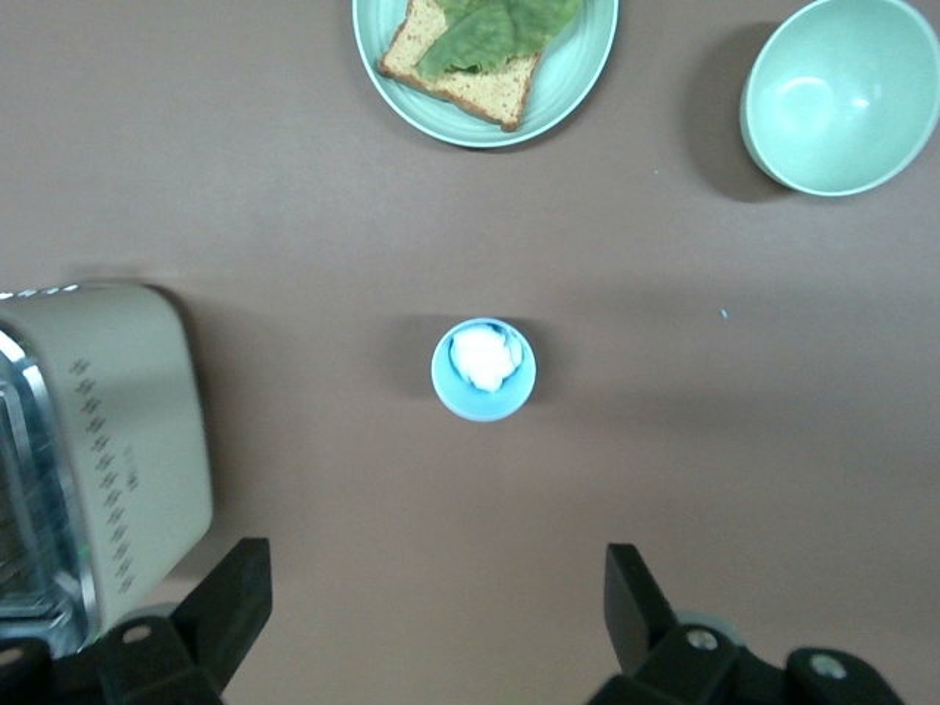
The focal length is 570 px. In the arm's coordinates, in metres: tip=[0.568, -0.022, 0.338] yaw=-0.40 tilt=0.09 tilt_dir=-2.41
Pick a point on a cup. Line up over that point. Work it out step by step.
Cup: pixel (485, 370)
Spot straight below the gripper: (476, 369)
Error right in the picture: about 0.007 m
Error up in the picture: about -0.001 m
Picture right, in the arm's axes = (cos(yaw), sin(yaw)) = (cos(-0.40), sin(-0.40)) = (0.921, -0.389)
Picture up, in the arm's axes = (-sin(yaw), cos(yaw)) = (0.389, 0.921)
Move = error right * picture right + error up * picture up = 0.007 * (0.921, -0.389) + (-0.001) * (0.389, 0.921) = (0.006, -0.004) m
New position = tip + move = (0.568, -0.022) + (0.006, -0.004) = (0.574, -0.026) m
Distance to move = sqrt(0.006^2 + (-0.004)^2) = 0.007 m
Lined up to begin with (within 0.02 m)? 0.007 < 0.02, so yes
